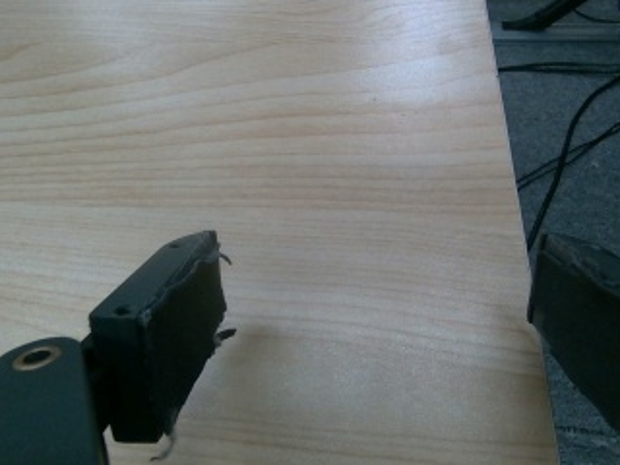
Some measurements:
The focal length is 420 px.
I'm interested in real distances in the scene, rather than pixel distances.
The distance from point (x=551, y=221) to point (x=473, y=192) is 35 inches.
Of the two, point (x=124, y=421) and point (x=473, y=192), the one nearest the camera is point (x=124, y=421).
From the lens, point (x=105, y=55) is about 7 inches away.
